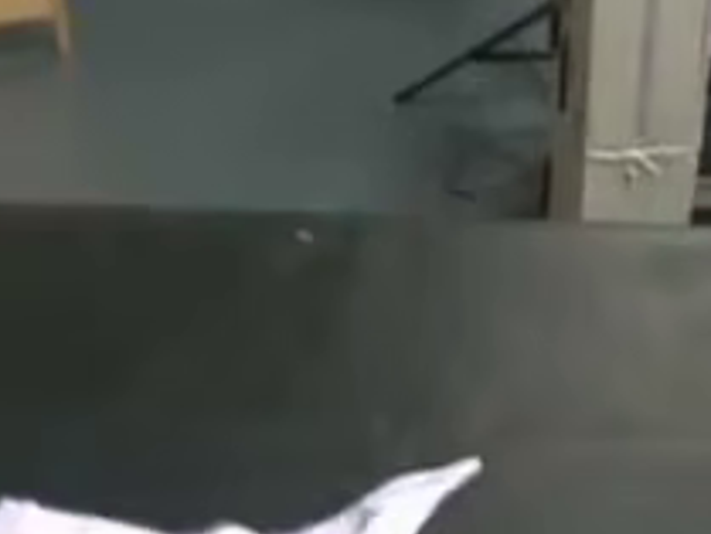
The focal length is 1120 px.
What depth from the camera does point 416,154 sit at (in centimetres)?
219.8

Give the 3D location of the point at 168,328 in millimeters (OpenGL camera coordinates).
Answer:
(-68, -22, -401)

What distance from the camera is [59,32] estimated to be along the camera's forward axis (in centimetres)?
272.7

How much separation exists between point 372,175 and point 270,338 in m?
1.75

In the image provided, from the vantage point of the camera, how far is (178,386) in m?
0.37

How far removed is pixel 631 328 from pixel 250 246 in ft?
0.48

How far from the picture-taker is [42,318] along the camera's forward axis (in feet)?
1.35

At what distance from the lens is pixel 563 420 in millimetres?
349

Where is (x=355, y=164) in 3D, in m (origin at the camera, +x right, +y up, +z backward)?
(-0.006, 0.189, -2.180)

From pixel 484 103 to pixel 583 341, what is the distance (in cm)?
201.1

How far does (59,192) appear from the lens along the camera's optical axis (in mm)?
2157

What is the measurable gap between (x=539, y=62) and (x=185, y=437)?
2214 millimetres

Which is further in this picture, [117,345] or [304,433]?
[117,345]

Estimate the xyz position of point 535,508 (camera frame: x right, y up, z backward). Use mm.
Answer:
(51, -69, -318)

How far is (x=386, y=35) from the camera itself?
2680mm

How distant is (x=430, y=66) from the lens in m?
2.51

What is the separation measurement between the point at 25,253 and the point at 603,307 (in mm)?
227

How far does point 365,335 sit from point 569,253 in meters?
0.09

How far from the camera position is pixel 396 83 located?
246.3 centimetres
